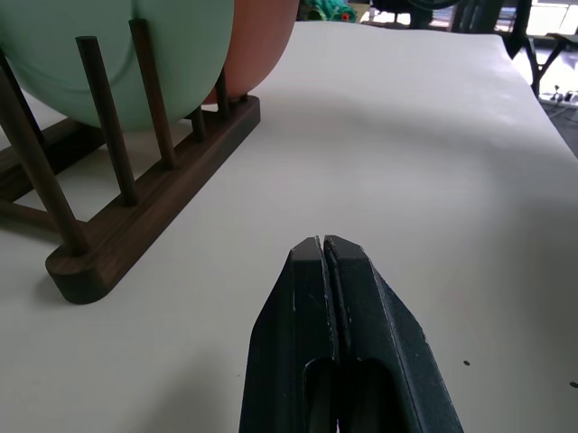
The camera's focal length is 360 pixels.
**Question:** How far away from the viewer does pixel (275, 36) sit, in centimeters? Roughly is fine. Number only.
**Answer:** 24

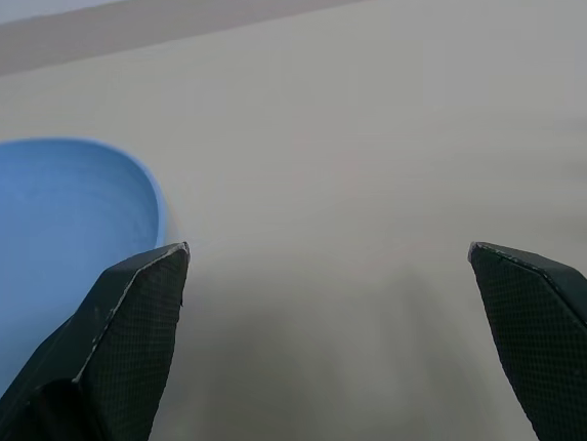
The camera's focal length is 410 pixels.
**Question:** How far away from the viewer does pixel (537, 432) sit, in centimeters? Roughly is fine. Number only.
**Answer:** 8

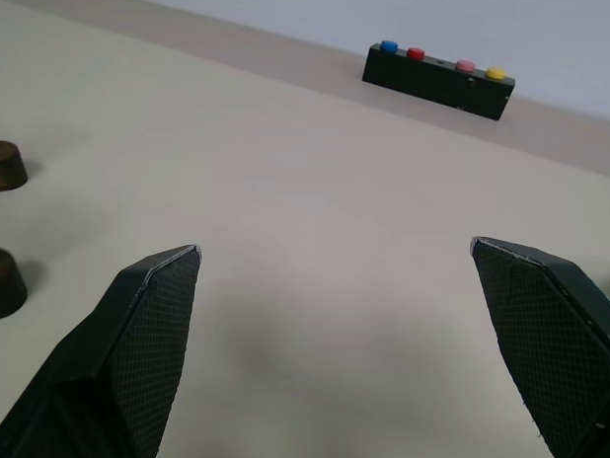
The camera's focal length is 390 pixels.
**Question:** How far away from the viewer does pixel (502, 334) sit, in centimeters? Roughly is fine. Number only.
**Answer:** 9

